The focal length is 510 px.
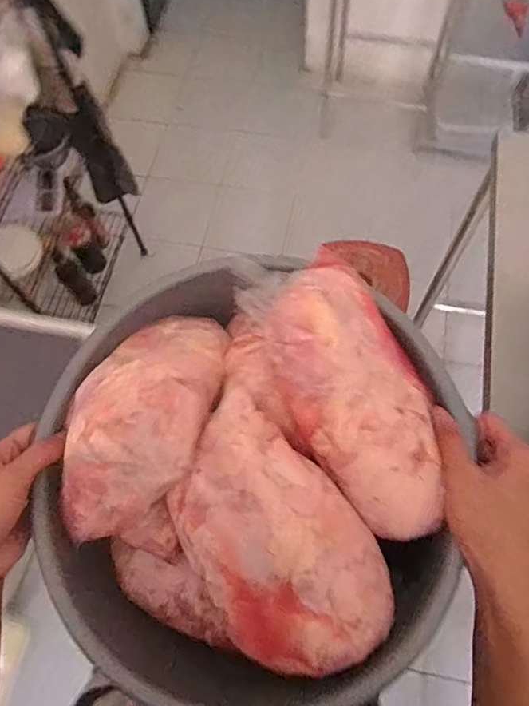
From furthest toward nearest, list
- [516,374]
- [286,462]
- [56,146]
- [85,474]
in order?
[56,146]
[516,374]
[85,474]
[286,462]

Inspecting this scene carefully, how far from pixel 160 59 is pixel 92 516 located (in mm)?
2398

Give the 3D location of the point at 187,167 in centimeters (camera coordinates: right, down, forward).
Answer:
(-30.8, -74.6, 205.7)

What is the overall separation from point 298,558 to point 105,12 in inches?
93.12

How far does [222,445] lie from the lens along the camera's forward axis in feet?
1.191

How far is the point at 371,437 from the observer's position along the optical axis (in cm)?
37.1

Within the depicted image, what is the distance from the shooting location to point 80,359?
18.07 inches

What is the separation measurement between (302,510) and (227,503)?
5.4 cm

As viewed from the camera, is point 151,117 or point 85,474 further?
point 151,117

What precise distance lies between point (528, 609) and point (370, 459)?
146 millimetres

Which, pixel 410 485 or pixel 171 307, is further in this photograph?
pixel 171 307

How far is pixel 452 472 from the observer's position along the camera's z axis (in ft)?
1.287

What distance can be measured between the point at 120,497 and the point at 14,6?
1.161 meters

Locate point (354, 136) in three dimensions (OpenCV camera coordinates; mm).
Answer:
(356, -853, 2019)

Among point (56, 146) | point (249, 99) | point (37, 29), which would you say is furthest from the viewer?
point (249, 99)

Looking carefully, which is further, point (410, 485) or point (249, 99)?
point (249, 99)

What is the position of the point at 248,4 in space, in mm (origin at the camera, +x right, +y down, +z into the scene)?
(-71, -1557, 2288)

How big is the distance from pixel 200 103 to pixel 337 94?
1.957 feet

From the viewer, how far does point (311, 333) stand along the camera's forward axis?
1.156 feet

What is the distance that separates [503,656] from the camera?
13.97 inches

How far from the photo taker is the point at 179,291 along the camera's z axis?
0.501m

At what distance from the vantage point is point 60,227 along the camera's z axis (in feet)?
4.258

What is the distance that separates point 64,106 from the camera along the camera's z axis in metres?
1.275
